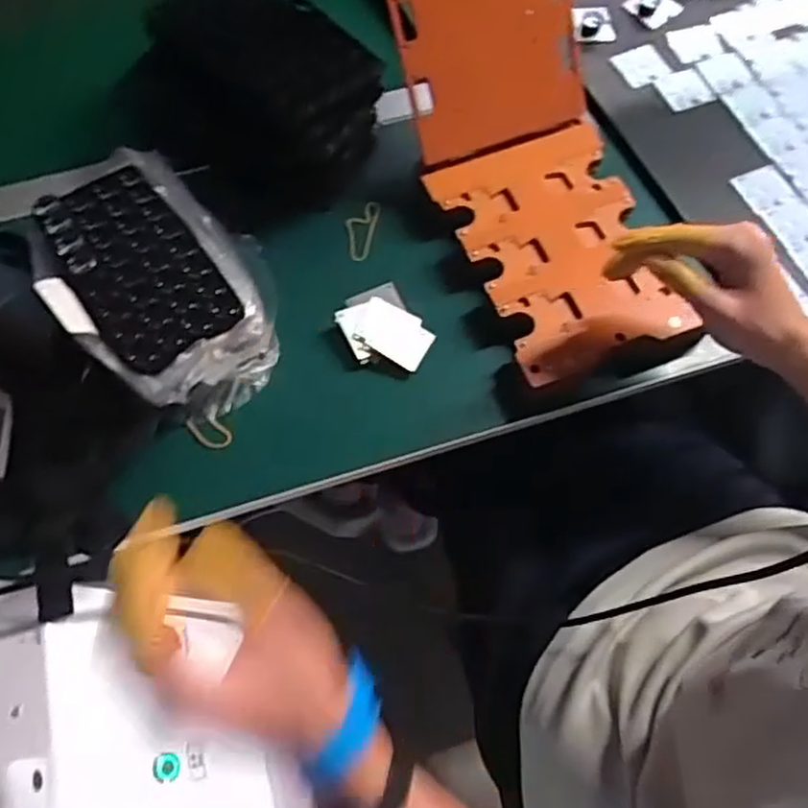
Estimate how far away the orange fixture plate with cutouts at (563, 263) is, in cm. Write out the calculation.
Edges: (483, 154), (596, 366)
Real size ≈ 20.2 cm
Size in the image = √((596 − 483)² + (366 − 154)²) = 240 px
Focal length ≈ 720 px
Depth = focal length × real size / size in the image = 720 × 20.2 / 240 = 60.6 cm
